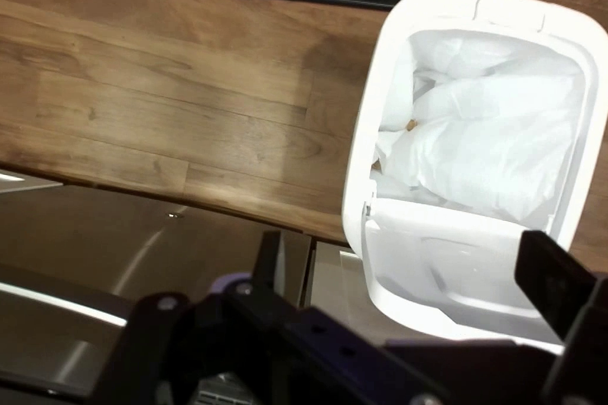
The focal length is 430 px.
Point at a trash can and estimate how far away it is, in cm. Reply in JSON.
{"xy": [491, 75], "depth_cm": 73.2}
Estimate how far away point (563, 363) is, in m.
0.080
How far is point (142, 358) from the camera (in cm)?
8.8
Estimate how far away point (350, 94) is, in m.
1.137
